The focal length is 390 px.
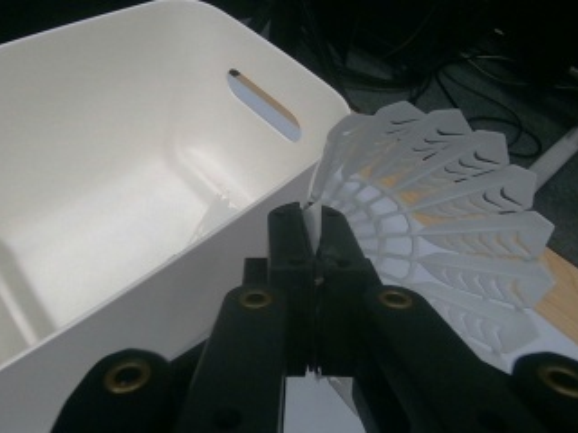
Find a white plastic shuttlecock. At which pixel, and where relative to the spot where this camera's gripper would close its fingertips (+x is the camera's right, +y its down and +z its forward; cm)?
(430, 224), offset (5.7, -0.3, 5.4)

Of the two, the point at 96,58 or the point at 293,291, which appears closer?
the point at 293,291

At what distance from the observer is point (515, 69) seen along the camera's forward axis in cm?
174.6

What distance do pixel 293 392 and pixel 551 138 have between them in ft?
5.332

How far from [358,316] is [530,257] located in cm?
10.3

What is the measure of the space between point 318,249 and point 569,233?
144.0cm

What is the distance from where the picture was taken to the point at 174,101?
0.343 m

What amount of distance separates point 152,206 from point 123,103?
3.55 inches

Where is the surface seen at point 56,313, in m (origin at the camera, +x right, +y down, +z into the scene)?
(-0.171, 0.071, 0.278)

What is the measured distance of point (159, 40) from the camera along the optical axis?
0.295 metres

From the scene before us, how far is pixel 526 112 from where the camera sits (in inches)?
62.37

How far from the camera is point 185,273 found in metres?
0.179

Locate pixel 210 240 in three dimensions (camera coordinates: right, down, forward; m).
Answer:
(-0.035, 0.011, 0.174)

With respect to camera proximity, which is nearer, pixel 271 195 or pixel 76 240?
pixel 271 195

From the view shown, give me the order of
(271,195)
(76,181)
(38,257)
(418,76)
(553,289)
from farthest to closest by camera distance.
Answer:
1. (418,76)
2. (553,289)
3. (76,181)
4. (38,257)
5. (271,195)

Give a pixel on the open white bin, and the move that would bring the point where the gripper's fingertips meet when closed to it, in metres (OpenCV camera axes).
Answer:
[64,172], offset (-0.186, -0.043, 0.196)

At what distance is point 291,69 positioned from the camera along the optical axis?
25.9 centimetres

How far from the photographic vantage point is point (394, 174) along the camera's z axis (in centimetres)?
16.3

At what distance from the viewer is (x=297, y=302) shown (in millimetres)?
80
